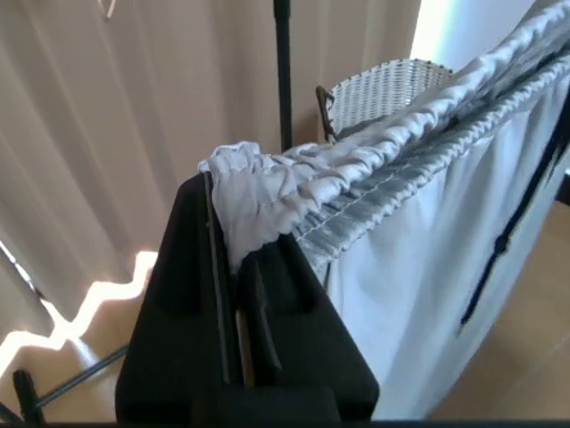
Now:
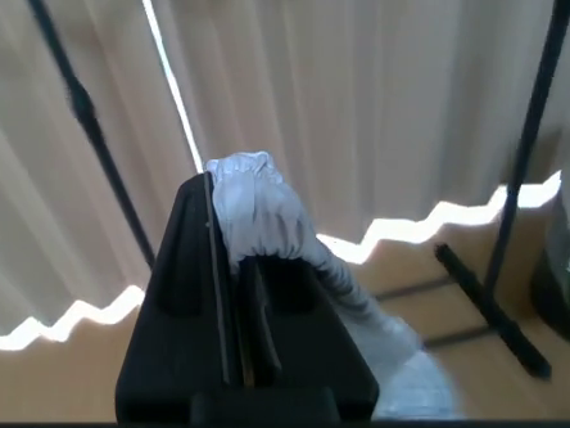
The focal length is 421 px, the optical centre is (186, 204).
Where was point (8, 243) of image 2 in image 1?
out of view
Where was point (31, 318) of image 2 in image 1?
out of view
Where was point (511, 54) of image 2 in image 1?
[262, 59]
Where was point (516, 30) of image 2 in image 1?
[260, 38]
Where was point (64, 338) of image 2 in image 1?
out of view
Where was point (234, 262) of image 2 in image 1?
on the gripper
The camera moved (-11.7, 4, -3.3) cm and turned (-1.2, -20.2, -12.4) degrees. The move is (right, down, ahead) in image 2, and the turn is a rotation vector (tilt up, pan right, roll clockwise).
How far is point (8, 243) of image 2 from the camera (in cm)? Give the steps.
Same point in image 1: out of view, so can't triangulate
Depth by eye ~ 106.1 cm
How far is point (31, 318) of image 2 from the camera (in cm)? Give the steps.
Same point in image 1: out of view, so can't triangulate
Depth by eye ~ 125.3 cm
